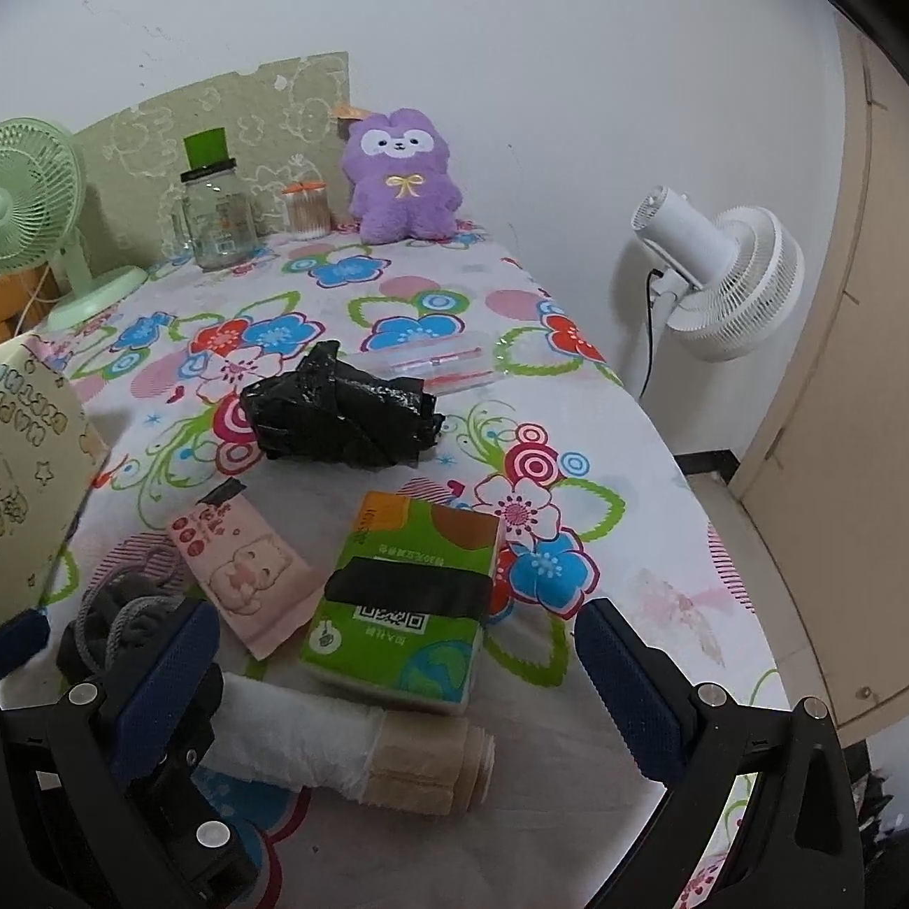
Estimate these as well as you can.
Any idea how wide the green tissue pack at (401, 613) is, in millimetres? 54 millimetres
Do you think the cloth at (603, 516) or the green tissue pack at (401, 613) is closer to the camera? The green tissue pack
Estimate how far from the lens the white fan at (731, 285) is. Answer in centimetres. 42.0 centimetres
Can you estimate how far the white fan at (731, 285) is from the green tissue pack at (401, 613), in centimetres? 63.4 centimetres
